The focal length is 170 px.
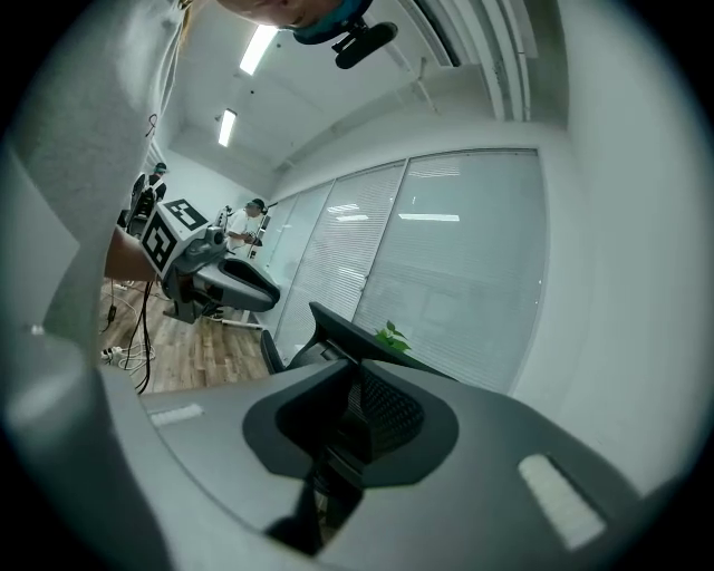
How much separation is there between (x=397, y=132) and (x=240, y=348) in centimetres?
367.3

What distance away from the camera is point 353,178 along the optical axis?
7.213 feet

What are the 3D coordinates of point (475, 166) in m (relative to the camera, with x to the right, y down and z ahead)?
(1.054, -1.013, 1.143)

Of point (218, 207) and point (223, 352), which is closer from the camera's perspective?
point (223, 352)

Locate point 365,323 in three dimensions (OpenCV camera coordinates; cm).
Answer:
(6.7, 38.7, 144.3)

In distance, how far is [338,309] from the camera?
1.68 metres

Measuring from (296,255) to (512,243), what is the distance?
2619 millimetres

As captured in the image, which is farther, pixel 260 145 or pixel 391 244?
pixel 260 145

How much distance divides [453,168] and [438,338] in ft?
4.92

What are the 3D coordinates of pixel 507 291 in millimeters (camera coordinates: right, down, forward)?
(946, 74, 856)

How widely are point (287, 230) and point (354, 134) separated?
2299 millimetres

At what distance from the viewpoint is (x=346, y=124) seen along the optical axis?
2.61 metres

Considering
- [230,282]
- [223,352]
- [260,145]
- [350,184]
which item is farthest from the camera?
[260,145]

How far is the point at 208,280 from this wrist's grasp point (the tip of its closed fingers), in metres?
0.18

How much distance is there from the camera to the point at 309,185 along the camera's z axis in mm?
3023

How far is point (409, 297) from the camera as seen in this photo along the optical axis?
4.145 ft

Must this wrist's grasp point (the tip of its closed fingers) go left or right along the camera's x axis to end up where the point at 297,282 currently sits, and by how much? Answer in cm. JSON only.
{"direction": "left", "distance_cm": 85.4}

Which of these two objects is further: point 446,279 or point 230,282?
point 446,279

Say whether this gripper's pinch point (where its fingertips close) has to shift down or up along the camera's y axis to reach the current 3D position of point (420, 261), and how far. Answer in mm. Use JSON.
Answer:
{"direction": "up", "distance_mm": 201}

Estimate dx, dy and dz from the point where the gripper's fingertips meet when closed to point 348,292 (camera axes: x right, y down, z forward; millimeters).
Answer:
(-83, 73, 1547)

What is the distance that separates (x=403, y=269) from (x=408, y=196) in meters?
0.76

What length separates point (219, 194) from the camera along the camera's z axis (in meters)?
3.72

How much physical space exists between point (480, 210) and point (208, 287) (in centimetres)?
153.9

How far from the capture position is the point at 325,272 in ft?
6.47

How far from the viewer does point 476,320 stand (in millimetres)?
936

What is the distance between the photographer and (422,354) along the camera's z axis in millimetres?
1096

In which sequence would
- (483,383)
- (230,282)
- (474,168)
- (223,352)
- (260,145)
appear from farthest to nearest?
(260,145), (223,352), (474,168), (483,383), (230,282)
